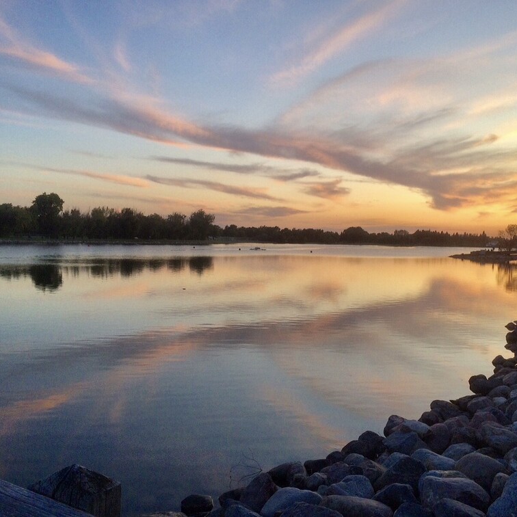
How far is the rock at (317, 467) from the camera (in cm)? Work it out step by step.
Edges: (305, 468), (328, 461)
True span: about 30.6 cm
Span in the image = sqrt((328 - 305)^2 + (468 - 461)^2) = 24 px
Focal length: about 510 px
Distance from the camera = focal length * true span / span in the image = 510 * 30.6 / 24 = 650.2 cm
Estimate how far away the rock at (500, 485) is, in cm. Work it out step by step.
Edges: (504, 472), (491, 500)
True span: about 29.4 cm
Span in the image = sqrt((504 - 491)^2 + (500 - 472)^2) = 31 px
Distance from the camera = focal length * true span / span in the image = 510 * 29.4 / 31 = 483.7 cm
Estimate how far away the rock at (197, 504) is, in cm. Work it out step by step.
Edges: (180, 505), (214, 505)
True span: about 36.9 cm
Span in the image = 214 - 180 = 34 px
Distance from the camera = focal length * true span / span in the image = 510 * 36.9 / 34 = 553.5 cm
